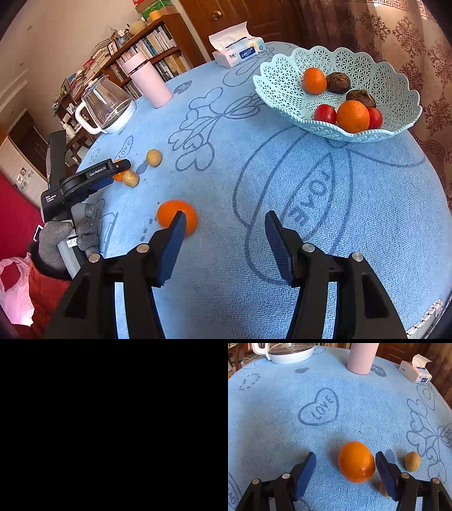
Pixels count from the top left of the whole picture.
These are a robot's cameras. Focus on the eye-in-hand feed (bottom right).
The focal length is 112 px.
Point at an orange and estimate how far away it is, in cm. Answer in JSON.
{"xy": [355, 461], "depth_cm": 9.5}
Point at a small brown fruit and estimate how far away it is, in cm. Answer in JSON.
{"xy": [412, 461], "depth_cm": 12.0}
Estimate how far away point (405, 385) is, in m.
0.282
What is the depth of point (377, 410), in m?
0.189
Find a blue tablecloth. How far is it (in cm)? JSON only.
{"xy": [274, 416], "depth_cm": 13.8}
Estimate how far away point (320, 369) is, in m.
0.235
